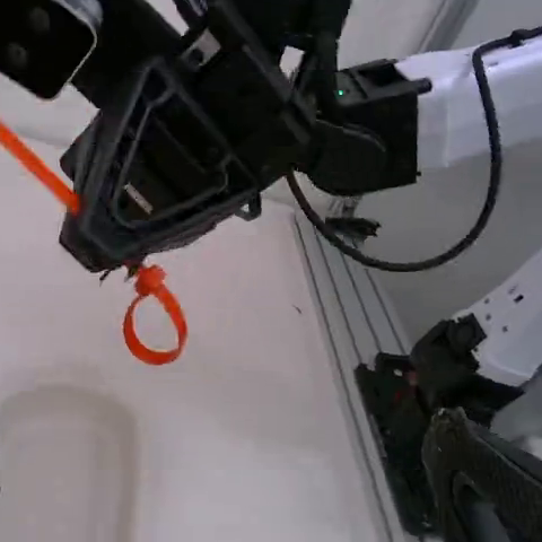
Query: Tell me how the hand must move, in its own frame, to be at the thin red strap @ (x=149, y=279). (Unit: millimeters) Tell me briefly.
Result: Travel 20 millimeters to the left, 6 millimeters up and 63 millimeters forward.
